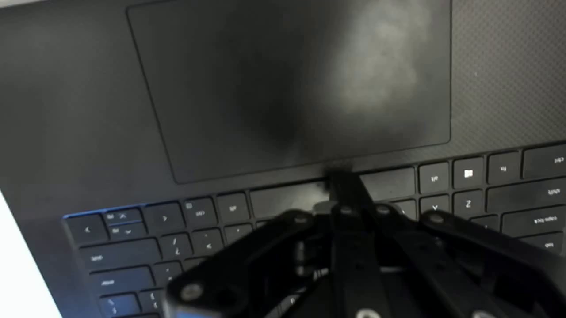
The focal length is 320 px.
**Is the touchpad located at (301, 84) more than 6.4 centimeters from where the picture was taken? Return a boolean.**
True

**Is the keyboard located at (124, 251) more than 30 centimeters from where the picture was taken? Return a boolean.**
False

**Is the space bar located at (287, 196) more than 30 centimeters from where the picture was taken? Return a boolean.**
False

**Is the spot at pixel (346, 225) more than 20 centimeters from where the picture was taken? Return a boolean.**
False

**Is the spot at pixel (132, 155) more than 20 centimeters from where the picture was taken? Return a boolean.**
False

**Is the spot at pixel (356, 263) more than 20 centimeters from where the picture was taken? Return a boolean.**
False

